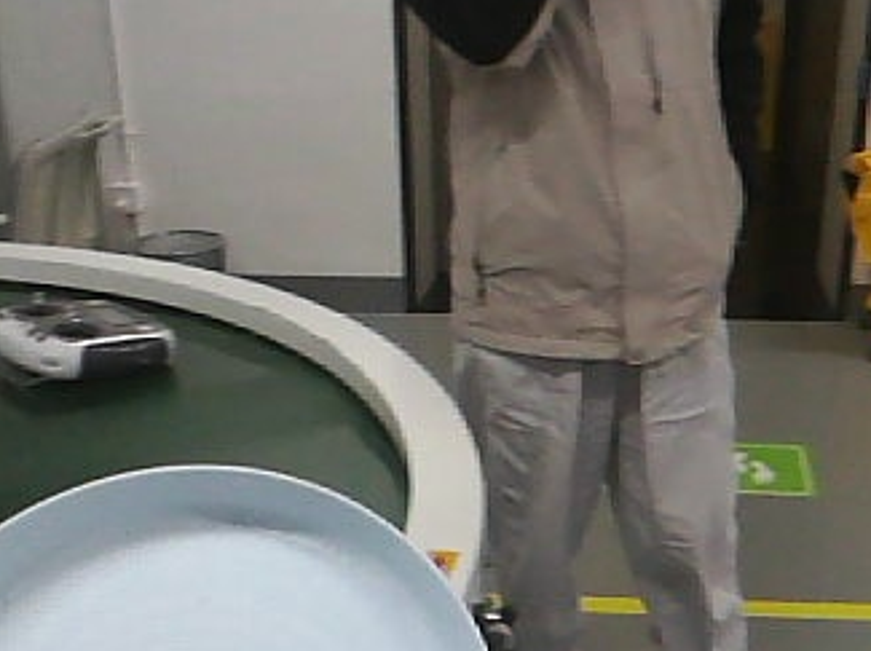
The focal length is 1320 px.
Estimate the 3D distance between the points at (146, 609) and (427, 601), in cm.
8.6
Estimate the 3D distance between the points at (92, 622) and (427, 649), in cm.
10.2
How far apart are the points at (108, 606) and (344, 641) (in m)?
0.073
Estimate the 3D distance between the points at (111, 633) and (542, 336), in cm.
128.6
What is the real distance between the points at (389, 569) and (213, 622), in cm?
5.6
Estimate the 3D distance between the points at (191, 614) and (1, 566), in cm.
5.7
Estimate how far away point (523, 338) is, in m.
1.669
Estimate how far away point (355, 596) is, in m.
0.416
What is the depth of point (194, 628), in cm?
40.4
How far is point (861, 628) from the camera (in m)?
2.441
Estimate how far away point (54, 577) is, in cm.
40.7
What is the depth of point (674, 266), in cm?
162.6
